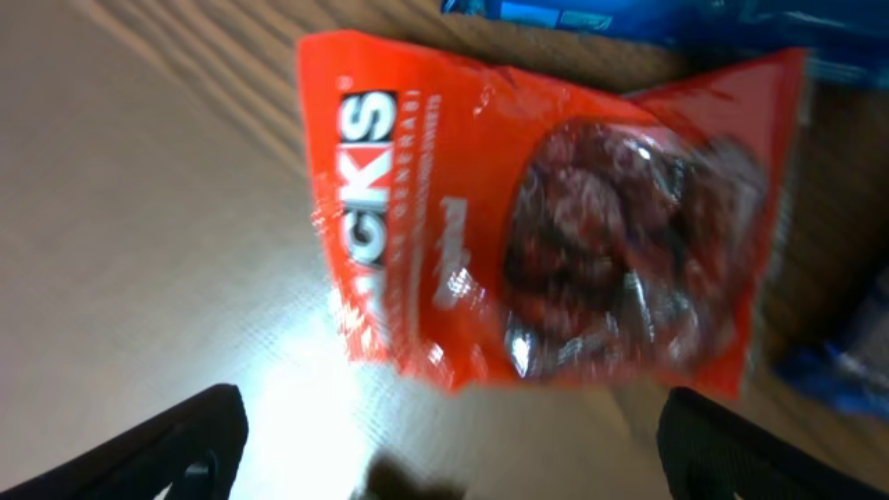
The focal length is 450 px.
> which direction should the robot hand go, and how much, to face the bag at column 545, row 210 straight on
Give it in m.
0.03 m right, 0.03 m up
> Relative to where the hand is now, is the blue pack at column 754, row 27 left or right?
right
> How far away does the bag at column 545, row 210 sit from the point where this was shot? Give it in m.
0.12 m
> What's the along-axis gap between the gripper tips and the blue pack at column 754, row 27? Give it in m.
0.07 m
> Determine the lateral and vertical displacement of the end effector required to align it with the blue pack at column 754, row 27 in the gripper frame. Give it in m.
0.09 m right, 0.07 m up
